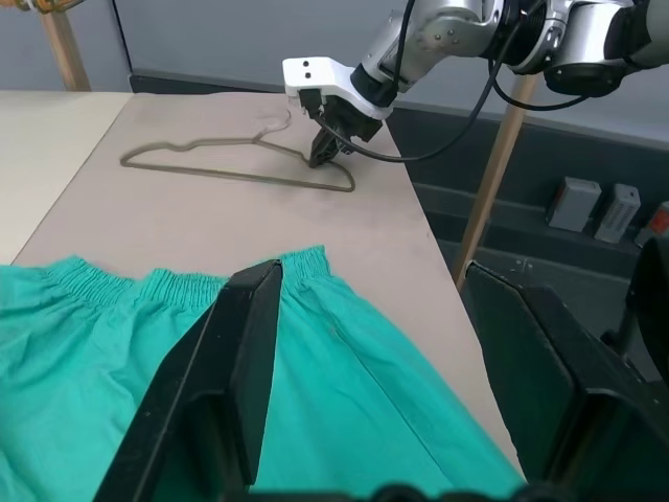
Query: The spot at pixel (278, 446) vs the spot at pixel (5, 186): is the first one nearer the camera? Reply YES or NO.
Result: YES
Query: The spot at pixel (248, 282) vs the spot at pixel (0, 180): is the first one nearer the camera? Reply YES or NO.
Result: YES
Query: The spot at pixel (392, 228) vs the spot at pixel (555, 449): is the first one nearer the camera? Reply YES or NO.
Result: NO
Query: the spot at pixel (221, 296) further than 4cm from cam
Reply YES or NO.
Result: YES
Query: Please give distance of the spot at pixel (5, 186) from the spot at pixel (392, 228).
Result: 41.3cm
